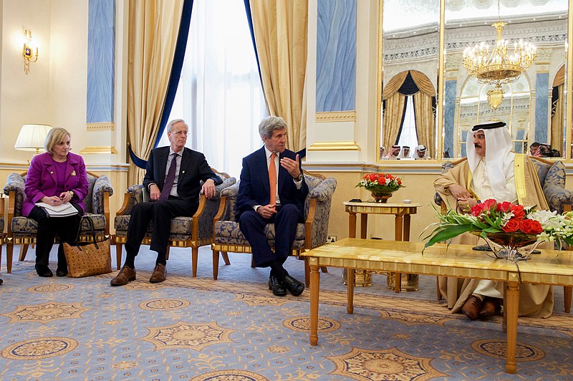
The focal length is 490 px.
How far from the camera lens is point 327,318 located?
9.23 feet

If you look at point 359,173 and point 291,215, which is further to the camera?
point 359,173

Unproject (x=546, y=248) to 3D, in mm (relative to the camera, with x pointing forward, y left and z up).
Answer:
(2977, -1586, -357)

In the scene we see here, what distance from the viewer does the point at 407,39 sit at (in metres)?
5.01

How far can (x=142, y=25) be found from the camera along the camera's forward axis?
6230mm

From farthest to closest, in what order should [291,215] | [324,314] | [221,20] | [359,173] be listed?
[221,20]
[359,173]
[291,215]
[324,314]

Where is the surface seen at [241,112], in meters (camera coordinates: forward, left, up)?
(6.03, 0.56, 0.97)

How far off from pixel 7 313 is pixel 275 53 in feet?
12.7

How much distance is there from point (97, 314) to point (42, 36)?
506cm

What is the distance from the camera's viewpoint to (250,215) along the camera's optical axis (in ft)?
12.0

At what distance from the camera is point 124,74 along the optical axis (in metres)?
6.23

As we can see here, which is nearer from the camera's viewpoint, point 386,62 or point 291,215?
point 291,215

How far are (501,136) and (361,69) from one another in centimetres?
196

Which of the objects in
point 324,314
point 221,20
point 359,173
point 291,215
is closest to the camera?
point 324,314

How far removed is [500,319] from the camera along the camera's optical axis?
112 inches

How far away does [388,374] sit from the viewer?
1.98 metres

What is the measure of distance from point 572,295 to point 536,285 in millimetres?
846

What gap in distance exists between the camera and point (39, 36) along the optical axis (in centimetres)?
644

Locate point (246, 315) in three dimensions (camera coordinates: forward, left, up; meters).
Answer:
(2.85, 0.24, -0.73)

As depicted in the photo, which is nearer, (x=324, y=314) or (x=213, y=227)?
(x=324, y=314)

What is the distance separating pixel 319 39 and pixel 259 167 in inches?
71.3

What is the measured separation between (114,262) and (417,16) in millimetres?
3921

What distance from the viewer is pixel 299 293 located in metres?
3.34
